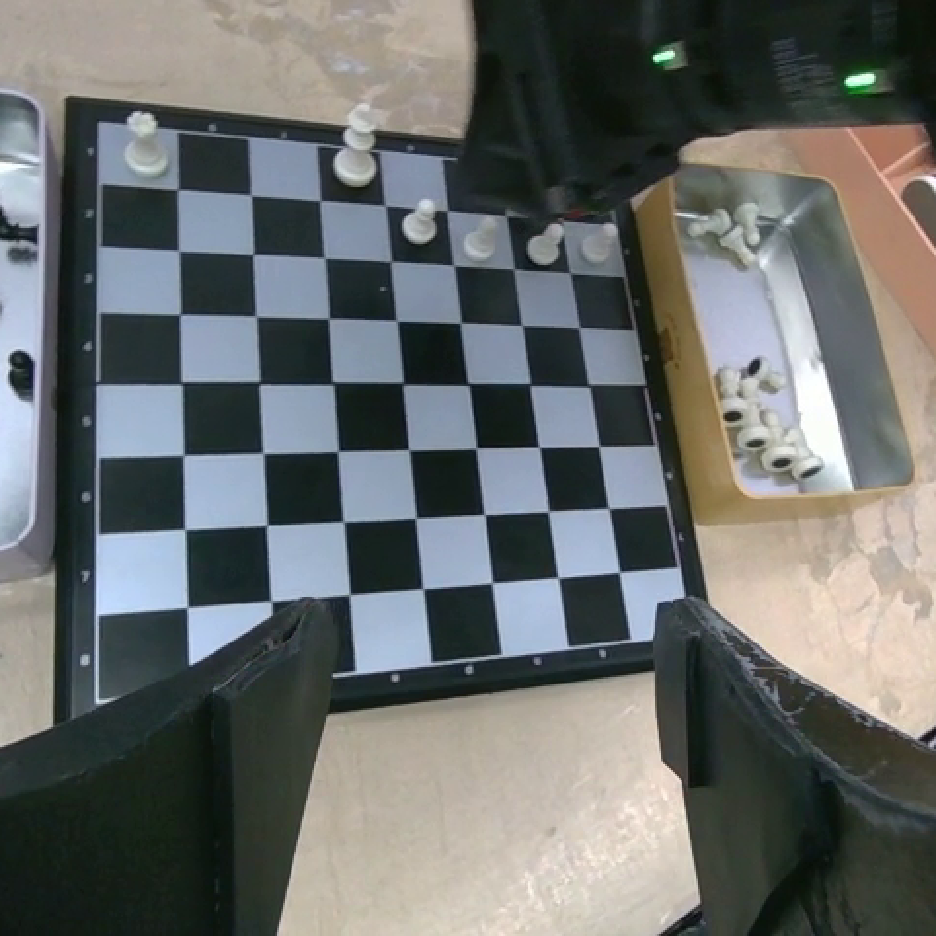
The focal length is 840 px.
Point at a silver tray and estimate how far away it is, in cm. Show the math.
Position in the image: (786, 311)
Endpoints: (747, 170), (832, 494)
Apparent span = √((832 − 747)² + (494 − 170)²) = 335 px
Real span ≈ 19.0 cm
Depth = focal length × real span ÷ apparent span = 840 × 19.0 ÷ 335 = 47.6 cm
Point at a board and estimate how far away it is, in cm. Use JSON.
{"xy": [367, 428], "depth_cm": 37.5}
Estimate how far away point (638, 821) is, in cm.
38.2
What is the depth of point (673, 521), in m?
0.418
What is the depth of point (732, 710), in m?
0.102
